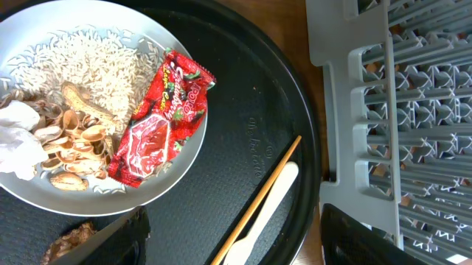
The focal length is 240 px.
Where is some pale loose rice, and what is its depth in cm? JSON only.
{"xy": [82, 62], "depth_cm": 20.6}
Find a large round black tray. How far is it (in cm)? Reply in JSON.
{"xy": [243, 88], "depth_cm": 27.5}
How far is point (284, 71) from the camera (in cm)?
28.4
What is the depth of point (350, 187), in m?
0.272
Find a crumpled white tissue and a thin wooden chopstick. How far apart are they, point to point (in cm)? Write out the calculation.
Crumpled white tissue: at (16, 140), depth ≈ 17.0 cm
Thin wooden chopstick: at (274, 173), depth ≈ 28.7 cm
Difference in the image plane ≈ 20.8 cm
Depth difference = 28.7 − 17.0 = 11.7 cm
Straight-line distance = √(difference in the image plane² + depth difference²) = √(20.8² + 11.7²) = 23.9 cm
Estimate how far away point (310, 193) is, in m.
0.303
